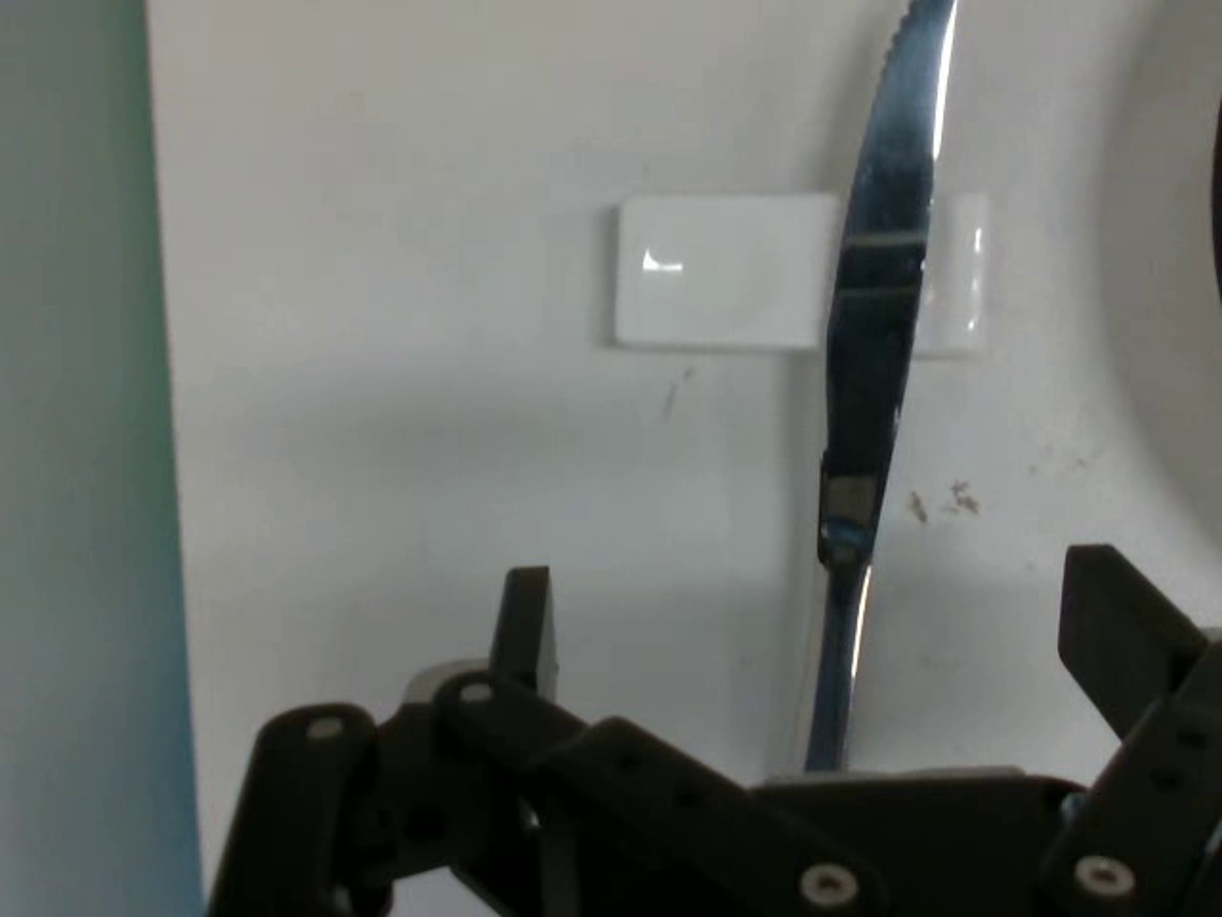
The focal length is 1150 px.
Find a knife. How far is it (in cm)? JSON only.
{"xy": [879, 365], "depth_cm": 23.9}
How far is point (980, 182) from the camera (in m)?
0.24
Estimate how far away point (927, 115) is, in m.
0.24
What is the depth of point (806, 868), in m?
0.09
